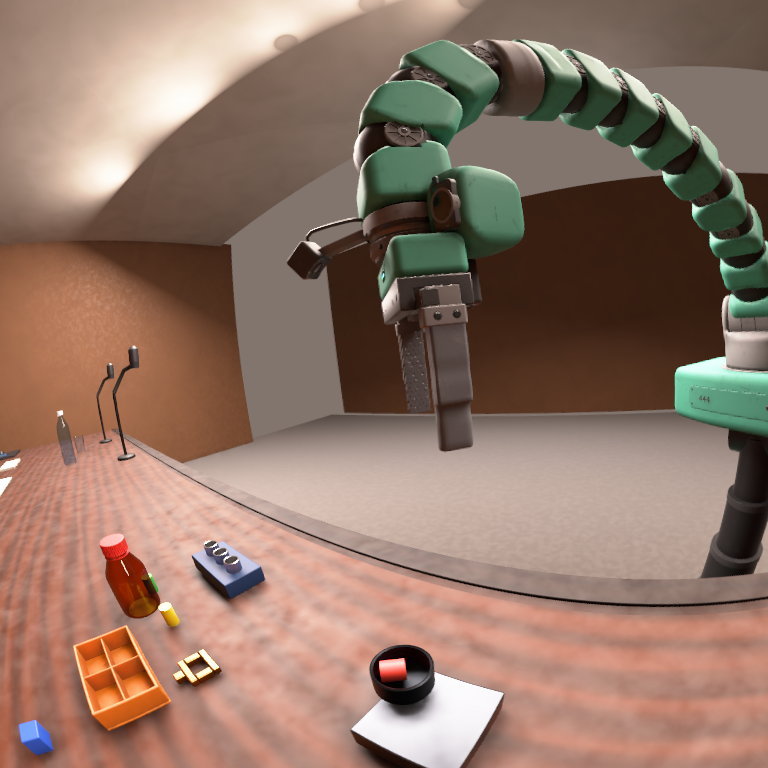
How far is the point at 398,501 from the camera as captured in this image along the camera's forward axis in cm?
234.3

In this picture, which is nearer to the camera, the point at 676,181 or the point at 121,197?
the point at 676,181

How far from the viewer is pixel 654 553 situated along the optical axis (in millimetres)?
1101

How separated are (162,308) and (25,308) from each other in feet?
6.321

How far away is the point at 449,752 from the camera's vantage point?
0.440ft

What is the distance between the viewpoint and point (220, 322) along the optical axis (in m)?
4.430

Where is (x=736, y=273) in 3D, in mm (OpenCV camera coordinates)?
(580, -182, 305)

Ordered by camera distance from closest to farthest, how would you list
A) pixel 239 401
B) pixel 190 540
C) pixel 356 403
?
pixel 190 540 < pixel 239 401 < pixel 356 403

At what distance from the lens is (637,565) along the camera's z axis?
107.7 cm

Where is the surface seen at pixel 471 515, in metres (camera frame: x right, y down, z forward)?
(0.558, 0.839, 1.971)

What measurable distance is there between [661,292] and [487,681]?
468.6cm

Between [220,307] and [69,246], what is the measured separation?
8.002 ft

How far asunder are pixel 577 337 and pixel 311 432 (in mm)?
4116

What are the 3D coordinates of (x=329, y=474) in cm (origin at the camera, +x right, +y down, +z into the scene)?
(-52.2, 86.7, 309.5)

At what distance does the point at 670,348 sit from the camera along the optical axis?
313.1 cm

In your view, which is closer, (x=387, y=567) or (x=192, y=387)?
(x=387, y=567)

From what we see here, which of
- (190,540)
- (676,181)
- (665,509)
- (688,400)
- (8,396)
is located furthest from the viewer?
(8,396)

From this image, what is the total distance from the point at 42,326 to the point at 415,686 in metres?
4.588

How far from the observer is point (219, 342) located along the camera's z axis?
441.7 cm

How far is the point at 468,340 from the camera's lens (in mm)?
4839

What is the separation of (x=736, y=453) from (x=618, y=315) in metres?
2.389

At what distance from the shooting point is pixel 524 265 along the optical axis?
4.152m

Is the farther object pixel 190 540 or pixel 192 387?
pixel 192 387
